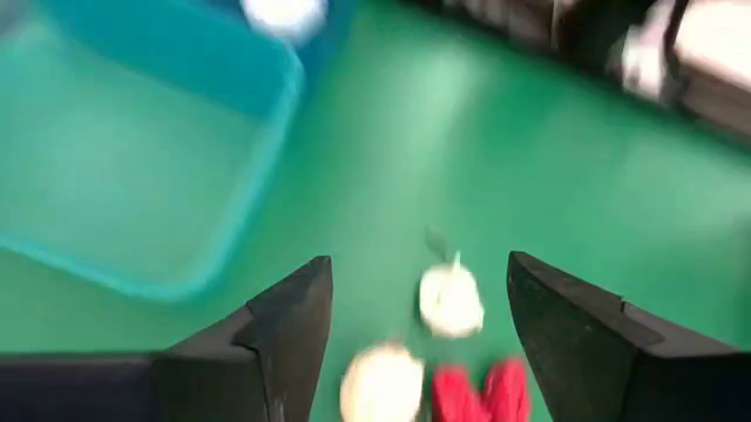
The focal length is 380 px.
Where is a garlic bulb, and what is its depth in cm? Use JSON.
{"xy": [381, 385], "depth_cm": 17.0}
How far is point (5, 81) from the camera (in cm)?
20.2
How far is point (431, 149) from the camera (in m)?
0.258
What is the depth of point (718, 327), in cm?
26.9
